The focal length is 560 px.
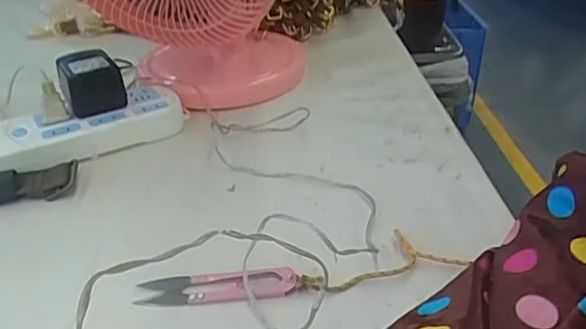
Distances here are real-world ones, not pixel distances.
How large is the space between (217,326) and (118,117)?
0.26 meters

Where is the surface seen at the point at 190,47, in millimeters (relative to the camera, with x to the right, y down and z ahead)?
(-109, -125, 593)

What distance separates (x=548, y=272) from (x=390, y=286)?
0.362 ft

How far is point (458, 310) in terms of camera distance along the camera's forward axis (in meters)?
0.25

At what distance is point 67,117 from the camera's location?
0.52 metres

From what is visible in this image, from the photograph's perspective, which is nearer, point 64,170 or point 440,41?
point 64,170

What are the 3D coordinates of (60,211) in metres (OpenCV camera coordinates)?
(-0.188, 0.038, 0.450)

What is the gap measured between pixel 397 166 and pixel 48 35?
576mm

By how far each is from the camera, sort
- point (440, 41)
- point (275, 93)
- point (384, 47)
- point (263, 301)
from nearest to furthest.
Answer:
point (263, 301), point (275, 93), point (384, 47), point (440, 41)

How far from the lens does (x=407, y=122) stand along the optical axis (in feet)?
1.78

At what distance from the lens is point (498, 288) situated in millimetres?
271

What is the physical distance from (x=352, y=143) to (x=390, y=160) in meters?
0.04

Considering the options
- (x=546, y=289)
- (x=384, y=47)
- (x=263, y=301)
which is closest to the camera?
(x=546, y=289)

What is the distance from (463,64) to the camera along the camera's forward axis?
1464 millimetres

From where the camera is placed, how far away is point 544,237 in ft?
0.95

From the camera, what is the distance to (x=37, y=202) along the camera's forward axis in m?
0.45

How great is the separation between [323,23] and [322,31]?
0.048ft

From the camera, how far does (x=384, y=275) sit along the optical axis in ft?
1.19

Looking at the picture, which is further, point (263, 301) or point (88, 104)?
point (88, 104)

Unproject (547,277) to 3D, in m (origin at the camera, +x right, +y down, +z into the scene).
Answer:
(0.120, 0.053, 0.269)

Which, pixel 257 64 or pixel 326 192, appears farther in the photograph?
pixel 257 64

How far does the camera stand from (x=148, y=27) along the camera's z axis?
57.8 centimetres

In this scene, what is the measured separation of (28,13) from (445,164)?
3.033ft
